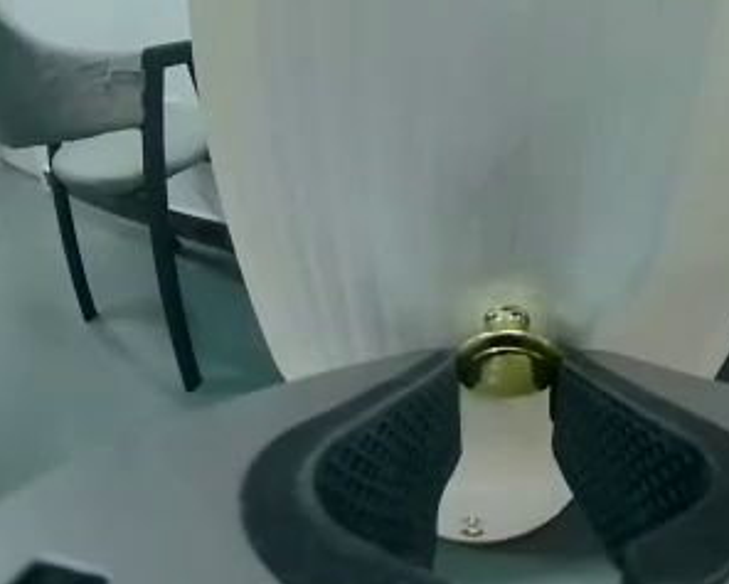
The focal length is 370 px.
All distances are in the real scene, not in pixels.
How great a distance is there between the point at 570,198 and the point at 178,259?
1352 millimetres

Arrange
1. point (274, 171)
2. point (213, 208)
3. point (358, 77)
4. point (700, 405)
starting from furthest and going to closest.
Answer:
point (213, 208) > point (274, 171) > point (358, 77) > point (700, 405)

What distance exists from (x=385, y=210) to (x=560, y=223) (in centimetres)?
5.3

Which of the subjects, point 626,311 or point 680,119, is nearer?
point 680,119

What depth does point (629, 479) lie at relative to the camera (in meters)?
0.076

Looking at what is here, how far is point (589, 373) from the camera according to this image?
0.307 feet

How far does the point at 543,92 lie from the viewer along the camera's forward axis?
0.075 m

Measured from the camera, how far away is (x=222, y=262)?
1.244 meters

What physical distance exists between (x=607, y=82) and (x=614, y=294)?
0.224 ft

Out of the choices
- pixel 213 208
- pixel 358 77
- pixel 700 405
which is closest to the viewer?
pixel 700 405

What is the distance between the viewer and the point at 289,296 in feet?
0.512

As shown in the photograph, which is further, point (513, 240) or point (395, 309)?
point (395, 309)

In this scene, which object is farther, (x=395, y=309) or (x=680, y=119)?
(x=395, y=309)

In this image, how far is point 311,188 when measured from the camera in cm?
12.2

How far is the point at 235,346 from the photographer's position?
96.5 centimetres

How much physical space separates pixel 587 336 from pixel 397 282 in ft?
0.217

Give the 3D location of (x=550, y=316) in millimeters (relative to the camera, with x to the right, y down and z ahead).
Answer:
(58, 11, 113)

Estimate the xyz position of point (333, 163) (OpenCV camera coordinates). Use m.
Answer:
(-0.011, -0.038, 0.113)

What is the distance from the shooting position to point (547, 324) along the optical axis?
114mm

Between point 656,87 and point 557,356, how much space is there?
8.5cm

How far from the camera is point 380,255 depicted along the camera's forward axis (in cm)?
12.3

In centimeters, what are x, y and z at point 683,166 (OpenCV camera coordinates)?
(8.8, -3.1, 7.5)

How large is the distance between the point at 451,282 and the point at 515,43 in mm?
74
